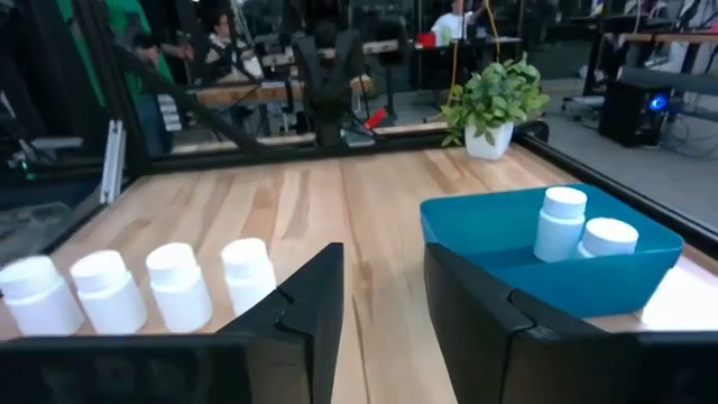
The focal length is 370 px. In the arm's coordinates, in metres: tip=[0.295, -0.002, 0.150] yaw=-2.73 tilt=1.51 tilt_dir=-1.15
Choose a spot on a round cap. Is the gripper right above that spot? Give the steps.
Round cap: pixel (28, 275)
Going straight down, the gripper lands: below the image
Offset right in the image ≈ -0.289 m
Offset up in the image ≈ 0.149 m
Image right, in the arm's axes = (cos(yaw), sin(yaw)) = (cos(-2.73), sin(-2.73)) = (-0.916, -0.400)
Image up, in the arm's axes = (-sin(yaw), cos(yaw)) = (0.400, -0.916)
Move = offset right · image right + offset up · image up = -0.289 · (-0.916, -0.400) + 0.149 · (0.400, -0.916) = (0.324, -0.021) m
Target = tip + move = (0.295, -0.002) + (0.324, -0.021) = (0.619, -0.023) m
Length of the move = √(0.324² + (-0.021)²) = 0.325 m
Lined up (within 0.02 m)? 0.325 ≥ 0.02, so no
